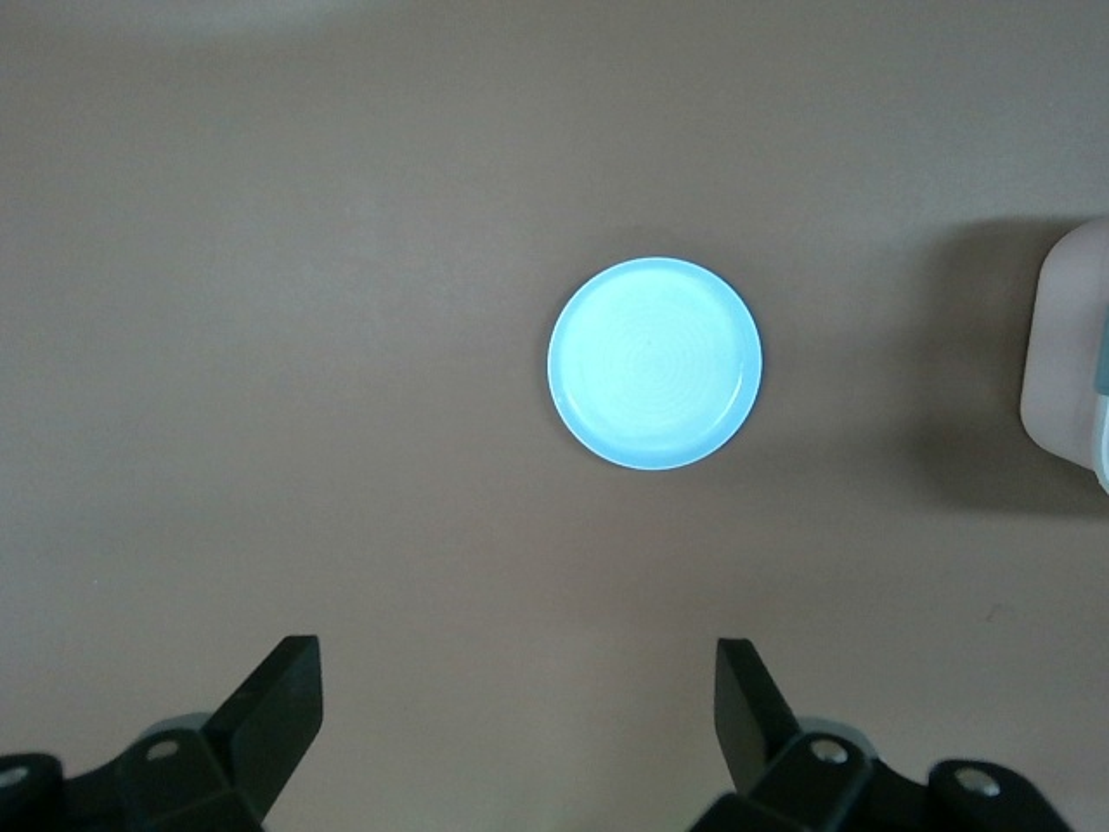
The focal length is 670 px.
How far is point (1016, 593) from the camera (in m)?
0.615
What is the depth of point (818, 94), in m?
0.557
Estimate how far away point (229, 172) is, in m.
0.605
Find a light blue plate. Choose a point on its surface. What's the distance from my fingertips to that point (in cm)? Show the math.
Where the fingertips would meet: at (517, 677), depth ≈ 16.4 cm
Light blue plate: at (655, 351), depth ≈ 59.8 cm
Forward = object depth - fingertip depth = 59.8 - 16.4 = 43.4 cm
Right of the fingertips ≈ 9.6 cm
Down from the fingertips ≈ -12.7 cm
Straight-line distance = sqrt(forward^2 + right^2 + down^2) = sqrt(43.4^2 + 9.6^2 + (-12.7)^2) = 46.2 cm
